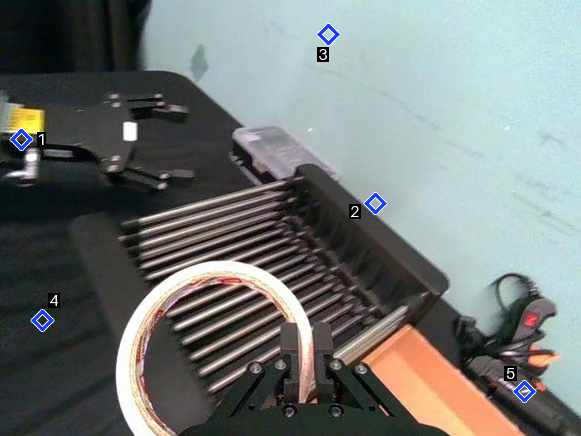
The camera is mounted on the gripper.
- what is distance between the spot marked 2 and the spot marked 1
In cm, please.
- ~39.1 centimeters
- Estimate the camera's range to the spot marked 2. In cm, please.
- ~48.9 centimeters
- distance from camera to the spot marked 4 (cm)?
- ~31.3 centimeters
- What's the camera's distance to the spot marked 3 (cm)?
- ~47.8 centimeters
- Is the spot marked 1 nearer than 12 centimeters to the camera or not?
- No
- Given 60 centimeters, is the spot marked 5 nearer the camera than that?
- Yes
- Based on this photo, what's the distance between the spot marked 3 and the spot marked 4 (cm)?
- ~46.3 centimeters
